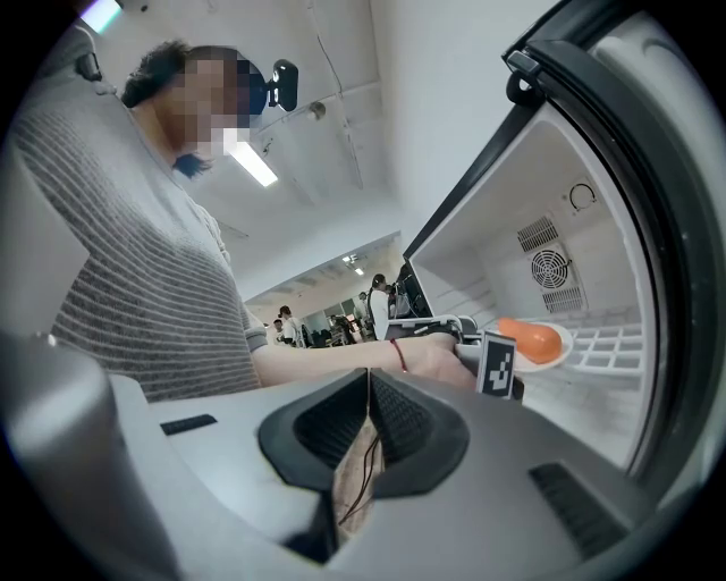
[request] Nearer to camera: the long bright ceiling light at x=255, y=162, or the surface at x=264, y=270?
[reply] long bright ceiling light at x=255, y=162
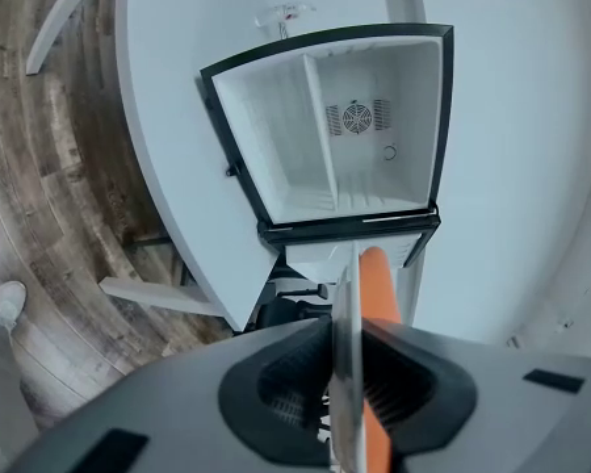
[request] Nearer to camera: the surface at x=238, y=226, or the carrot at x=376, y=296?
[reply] carrot at x=376, y=296
